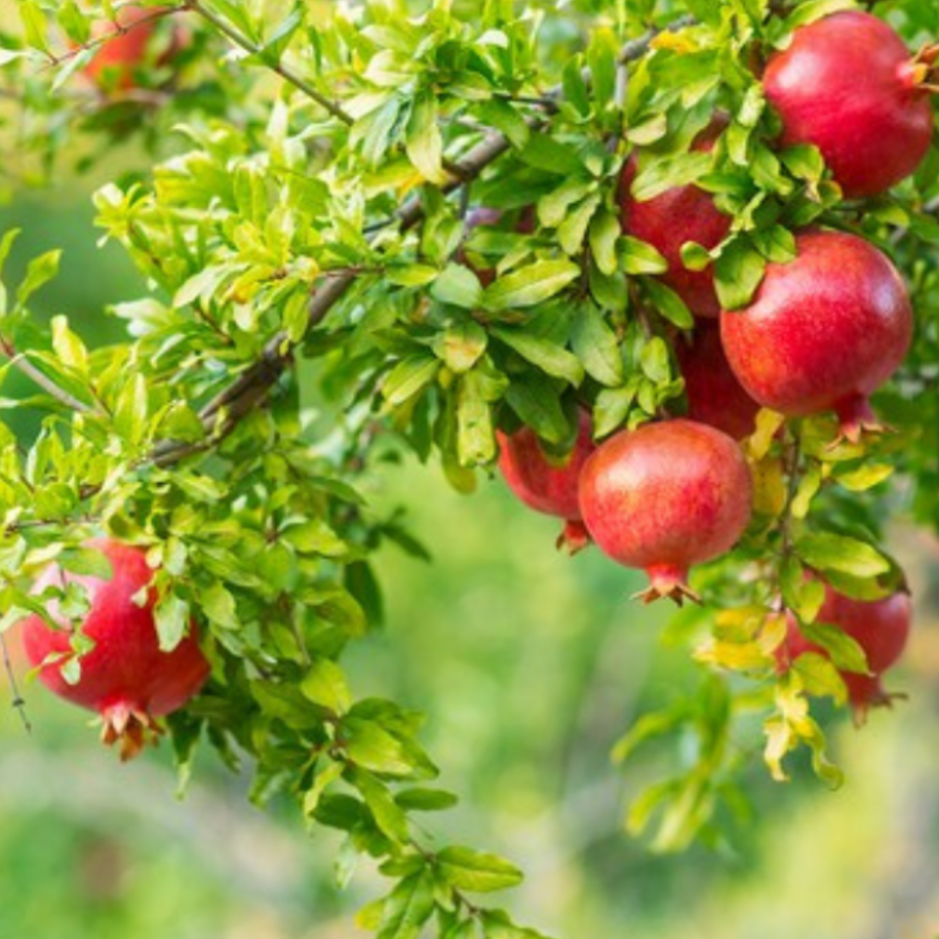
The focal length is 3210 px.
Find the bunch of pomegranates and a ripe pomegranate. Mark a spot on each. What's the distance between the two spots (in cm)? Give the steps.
Bunch of pomegranates: at (765, 338), depth ≈ 143.1 cm
Ripe pomegranate: at (117, 650), depth ≈ 146.6 cm
Offset in the image plane ≈ 32.8 cm
Depth offset = 146.6 − 143.1 = 3.5 cm
Distance = √(offset in the image plane² + depth offset²) = √(32.8² + 3.5²) = 33.0 cm
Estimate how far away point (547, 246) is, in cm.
147.7
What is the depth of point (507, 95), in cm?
146.3
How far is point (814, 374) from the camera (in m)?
1.433
